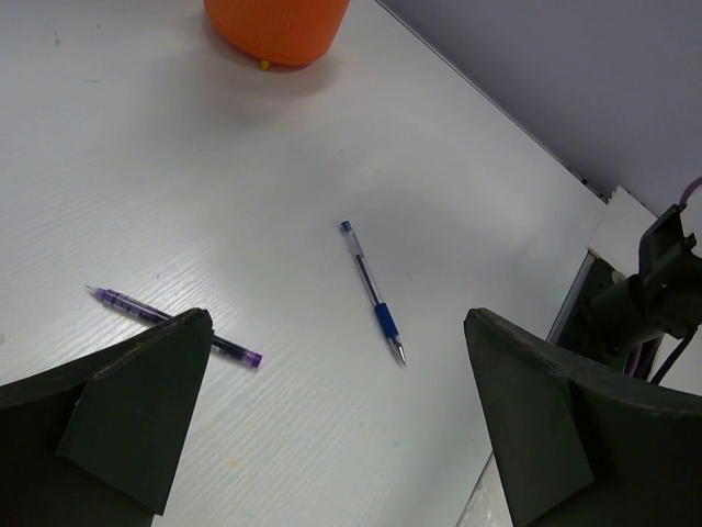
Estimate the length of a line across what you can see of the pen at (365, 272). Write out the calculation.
Physical size ≈ 13.5 cm
Opposite edges: (344, 222), (404, 364)
Size in the image = √((404 - 344)² + (364 - 222)²) = 154 px
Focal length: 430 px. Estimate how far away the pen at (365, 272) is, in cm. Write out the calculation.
Distance from the camera = focal length × physical size / size in the image = 430 × 13.5 / 154 = 37.7 cm
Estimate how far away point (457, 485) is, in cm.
30.6
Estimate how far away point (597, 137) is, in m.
0.63
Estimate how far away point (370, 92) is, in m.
0.51
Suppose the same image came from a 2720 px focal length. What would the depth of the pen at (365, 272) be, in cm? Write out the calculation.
Distance from the camera = focal length × physical size / size in the image = 2720 × 13.5 / 154 = 238.4 cm
